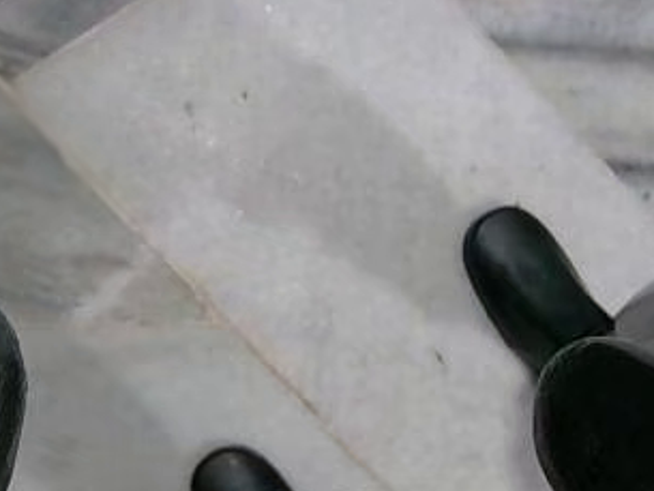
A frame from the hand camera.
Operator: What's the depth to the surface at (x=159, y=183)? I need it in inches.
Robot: Estimated at 25.0 in.
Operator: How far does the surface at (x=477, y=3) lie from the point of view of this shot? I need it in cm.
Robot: Maybe 69.2 cm.
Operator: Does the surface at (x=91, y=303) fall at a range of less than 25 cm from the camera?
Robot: no
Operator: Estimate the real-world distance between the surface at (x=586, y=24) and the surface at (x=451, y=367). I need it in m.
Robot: Roughly 0.281 m.
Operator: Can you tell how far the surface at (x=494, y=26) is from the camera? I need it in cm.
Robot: Maybe 69.3 cm.
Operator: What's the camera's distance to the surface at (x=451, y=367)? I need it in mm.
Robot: It's roughly 660 mm from the lens.
